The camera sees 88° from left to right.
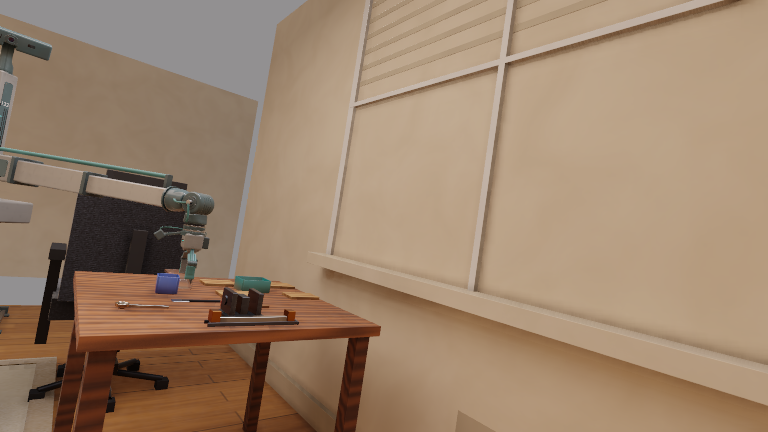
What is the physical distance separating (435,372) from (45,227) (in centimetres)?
492.3

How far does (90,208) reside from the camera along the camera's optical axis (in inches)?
70.44

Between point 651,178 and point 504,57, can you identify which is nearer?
point 651,178

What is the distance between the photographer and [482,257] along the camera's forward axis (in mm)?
1415

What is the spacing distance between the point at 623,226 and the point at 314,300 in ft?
3.744

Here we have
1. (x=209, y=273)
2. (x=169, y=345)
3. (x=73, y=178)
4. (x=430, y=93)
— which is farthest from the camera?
(x=209, y=273)

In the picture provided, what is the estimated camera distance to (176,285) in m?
1.356

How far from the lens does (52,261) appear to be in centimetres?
187.9

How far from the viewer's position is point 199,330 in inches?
39.52

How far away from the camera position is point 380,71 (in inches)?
82.30

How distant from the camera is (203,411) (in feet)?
6.657

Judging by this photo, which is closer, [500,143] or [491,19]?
[500,143]

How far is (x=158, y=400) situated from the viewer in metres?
2.072

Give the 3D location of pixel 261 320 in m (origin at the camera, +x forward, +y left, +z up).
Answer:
(1.142, 0.354, -0.302)

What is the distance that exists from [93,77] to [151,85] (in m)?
0.586

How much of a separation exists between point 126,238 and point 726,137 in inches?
89.00

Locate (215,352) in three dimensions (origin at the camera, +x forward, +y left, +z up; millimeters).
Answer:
(2899, 1234, -1000)

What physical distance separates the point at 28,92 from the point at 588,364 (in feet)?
18.610

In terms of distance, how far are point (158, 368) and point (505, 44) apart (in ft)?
8.662

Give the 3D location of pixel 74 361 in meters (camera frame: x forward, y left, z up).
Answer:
(1.458, 1.140, -0.536)

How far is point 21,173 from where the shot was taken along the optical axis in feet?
4.520

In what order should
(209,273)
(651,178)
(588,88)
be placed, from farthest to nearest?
1. (209,273)
2. (588,88)
3. (651,178)

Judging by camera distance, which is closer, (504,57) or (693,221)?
(693,221)
